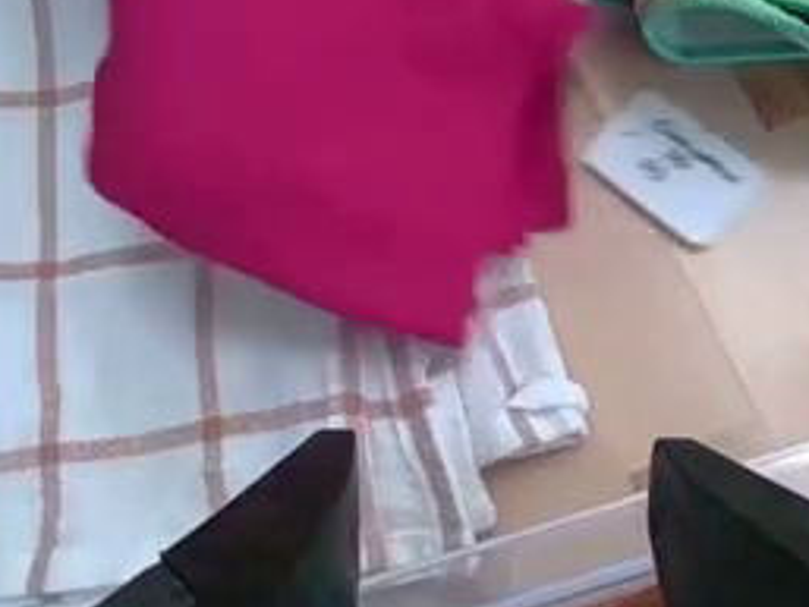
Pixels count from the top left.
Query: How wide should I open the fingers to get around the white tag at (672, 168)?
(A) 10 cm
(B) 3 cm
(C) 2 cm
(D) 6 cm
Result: (B) 3 cm
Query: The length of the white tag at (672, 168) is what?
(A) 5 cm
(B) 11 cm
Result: (A) 5 cm
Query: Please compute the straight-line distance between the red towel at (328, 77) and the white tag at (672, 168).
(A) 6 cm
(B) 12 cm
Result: (B) 12 cm
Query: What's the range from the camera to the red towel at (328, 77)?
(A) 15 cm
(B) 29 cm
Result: (B) 29 cm
